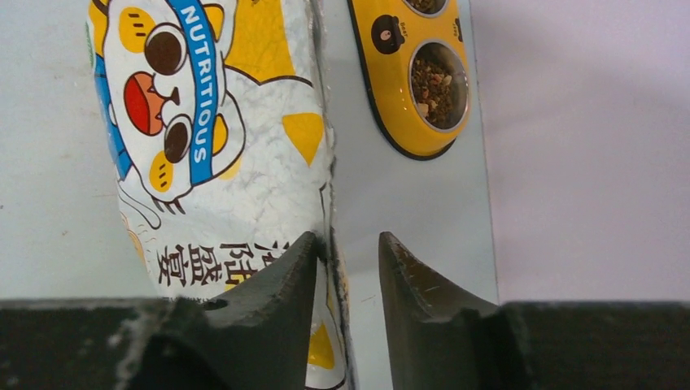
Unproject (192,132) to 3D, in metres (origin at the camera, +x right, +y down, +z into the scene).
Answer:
(-0.079, -0.032, 0.177)

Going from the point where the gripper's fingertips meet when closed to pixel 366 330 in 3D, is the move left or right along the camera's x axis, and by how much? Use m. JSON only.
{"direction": "right", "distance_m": 0.027}

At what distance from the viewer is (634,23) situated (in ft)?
1.587

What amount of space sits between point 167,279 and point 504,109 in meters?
0.625

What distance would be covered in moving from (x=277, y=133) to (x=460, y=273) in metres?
0.554

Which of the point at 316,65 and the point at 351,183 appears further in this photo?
the point at 351,183

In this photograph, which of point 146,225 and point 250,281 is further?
point 146,225

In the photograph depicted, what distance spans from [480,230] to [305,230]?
574 millimetres

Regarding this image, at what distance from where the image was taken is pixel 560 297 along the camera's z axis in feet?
2.002

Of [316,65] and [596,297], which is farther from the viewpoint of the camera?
[596,297]

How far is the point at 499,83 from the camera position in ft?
2.118

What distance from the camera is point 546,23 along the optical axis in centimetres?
57.1

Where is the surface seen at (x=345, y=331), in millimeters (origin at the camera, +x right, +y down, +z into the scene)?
(-1, 59, 152)

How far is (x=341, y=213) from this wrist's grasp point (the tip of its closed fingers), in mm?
318

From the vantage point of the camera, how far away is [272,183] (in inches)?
6.02

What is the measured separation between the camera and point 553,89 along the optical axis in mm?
575

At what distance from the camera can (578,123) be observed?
553 mm

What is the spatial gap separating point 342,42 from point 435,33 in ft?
0.492

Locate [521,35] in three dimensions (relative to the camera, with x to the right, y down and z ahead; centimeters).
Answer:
(30.2, -27.8, 60.2)

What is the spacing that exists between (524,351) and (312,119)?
4.60 inches

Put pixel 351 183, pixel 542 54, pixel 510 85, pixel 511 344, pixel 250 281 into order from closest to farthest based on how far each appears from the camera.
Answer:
pixel 511 344, pixel 250 281, pixel 351 183, pixel 542 54, pixel 510 85

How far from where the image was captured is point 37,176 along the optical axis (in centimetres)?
28.5

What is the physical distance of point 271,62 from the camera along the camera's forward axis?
149mm

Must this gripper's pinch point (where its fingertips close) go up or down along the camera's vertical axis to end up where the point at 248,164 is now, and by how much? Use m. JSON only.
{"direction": "up", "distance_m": 0.032}

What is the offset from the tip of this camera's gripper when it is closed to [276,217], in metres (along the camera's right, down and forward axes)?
(-0.032, -0.008, 0.010)

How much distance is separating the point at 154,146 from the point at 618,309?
0.210 meters

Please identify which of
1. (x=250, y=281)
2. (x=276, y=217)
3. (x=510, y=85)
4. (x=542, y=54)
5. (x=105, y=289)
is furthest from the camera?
(x=510, y=85)
